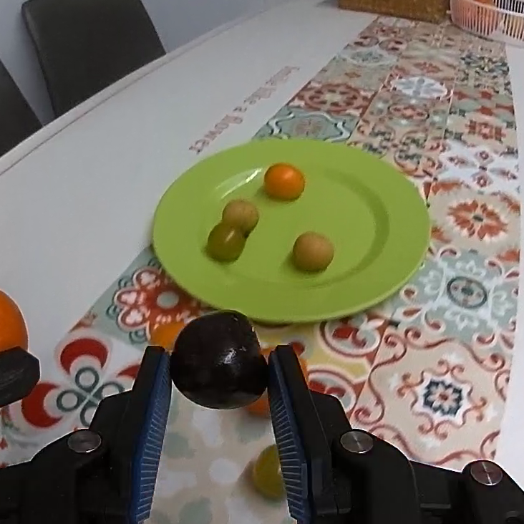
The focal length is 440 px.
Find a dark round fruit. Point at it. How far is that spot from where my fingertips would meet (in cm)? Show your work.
Where the fingertips would meet: at (223, 361), depth ≈ 12.9 cm
Dark round fruit: at (218, 361), depth ≈ 11.2 cm
Ahead = object depth - fingertip depth = 11.2 - 12.9 = -1.7 cm
Right of the fingertips ≈ -0.1 cm
Down from the fingertips ≈ -0.5 cm
Distance = sqrt(ahead^2 + right^2 + down^2) = sqrt((-1.7)^2 + (-0.1)^2 + (-0.5)^2) = 1.8 cm
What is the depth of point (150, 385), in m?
0.098
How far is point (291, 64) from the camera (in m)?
0.648
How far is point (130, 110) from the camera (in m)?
0.579
